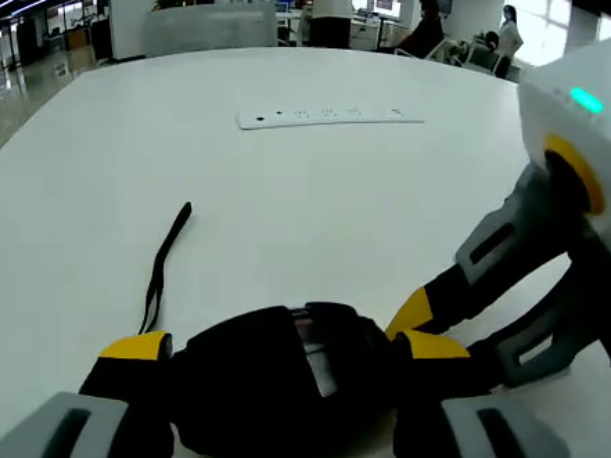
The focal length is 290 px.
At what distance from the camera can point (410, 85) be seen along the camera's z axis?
61.2cm

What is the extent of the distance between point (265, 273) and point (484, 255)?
137 mm

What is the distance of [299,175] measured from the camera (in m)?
0.28

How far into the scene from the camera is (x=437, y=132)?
1.343 feet

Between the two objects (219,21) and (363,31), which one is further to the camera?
(363,31)

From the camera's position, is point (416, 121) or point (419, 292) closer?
point (419, 292)

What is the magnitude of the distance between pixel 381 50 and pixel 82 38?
16.794 feet

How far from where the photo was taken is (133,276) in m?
0.18

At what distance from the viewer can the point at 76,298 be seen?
0.15 meters

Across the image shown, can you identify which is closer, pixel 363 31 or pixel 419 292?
pixel 419 292

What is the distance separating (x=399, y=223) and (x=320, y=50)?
825mm

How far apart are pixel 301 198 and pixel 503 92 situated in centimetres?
109.8

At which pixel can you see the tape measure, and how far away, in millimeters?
(280,399), 68 millimeters

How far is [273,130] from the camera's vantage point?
349 millimetres

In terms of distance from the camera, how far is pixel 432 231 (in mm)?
241

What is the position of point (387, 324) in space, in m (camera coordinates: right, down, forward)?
(0.052, 0.062, 0.175)

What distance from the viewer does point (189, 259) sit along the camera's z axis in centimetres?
19.6

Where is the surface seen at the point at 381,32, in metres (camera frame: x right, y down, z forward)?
(0.994, -2.450, 2.978)
